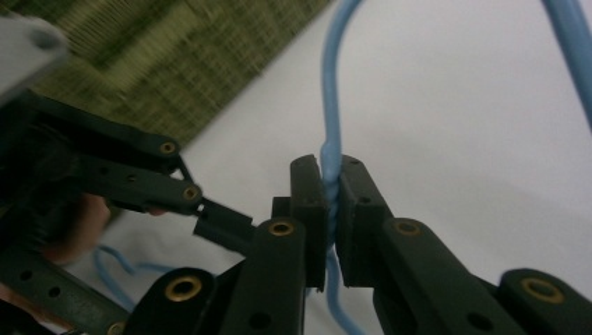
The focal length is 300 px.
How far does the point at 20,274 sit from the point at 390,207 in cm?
15.6

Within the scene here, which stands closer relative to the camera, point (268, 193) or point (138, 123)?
point (268, 193)

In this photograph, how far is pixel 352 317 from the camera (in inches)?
5.73

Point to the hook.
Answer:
(331, 77)

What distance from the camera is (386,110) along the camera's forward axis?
195 mm

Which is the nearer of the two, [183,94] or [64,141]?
[64,141]

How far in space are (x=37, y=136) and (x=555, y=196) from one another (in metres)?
0.215

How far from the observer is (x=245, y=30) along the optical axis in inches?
9.83

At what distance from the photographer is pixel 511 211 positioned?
5.59 inches

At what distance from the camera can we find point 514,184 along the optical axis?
0.482 ft

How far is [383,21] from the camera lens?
235 millimetres

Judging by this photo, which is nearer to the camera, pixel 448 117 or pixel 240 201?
pixel 448 117

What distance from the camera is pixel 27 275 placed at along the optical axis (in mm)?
99

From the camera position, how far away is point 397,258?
6.3 cm

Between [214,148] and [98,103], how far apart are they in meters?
0.085

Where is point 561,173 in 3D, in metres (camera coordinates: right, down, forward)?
(0.125, 0.003, 0.141)

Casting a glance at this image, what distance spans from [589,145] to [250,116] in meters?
0.203

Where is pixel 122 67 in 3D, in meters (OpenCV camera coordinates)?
(-0.121, -0.070, 0.211)
